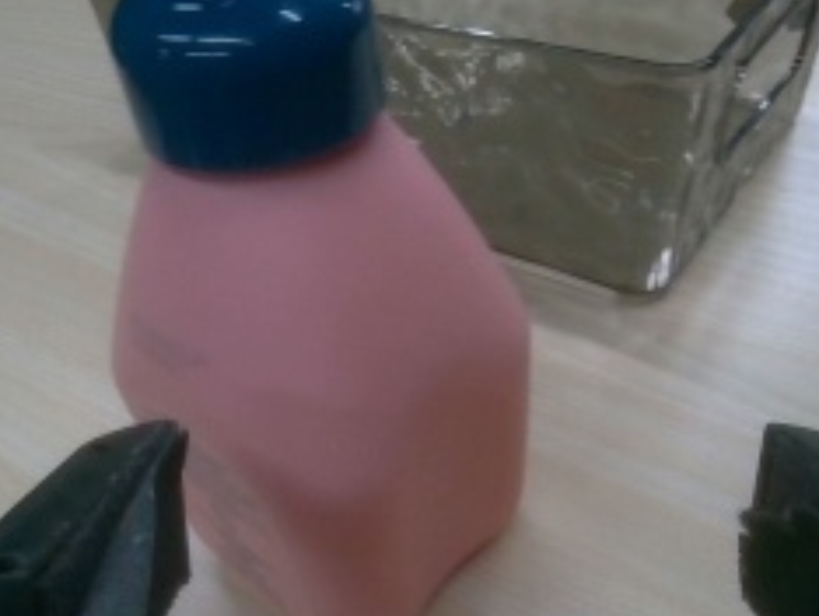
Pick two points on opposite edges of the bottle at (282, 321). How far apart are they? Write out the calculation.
Actual span ≈ 7.4 cm
Endpoints: (116, 323), (526, 319)
Span in pixels = √((526 - 116)² + (323 - 319)²) = 410 px
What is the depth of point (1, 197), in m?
0.338
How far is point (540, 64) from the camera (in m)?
0.206
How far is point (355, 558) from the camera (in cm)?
13.8
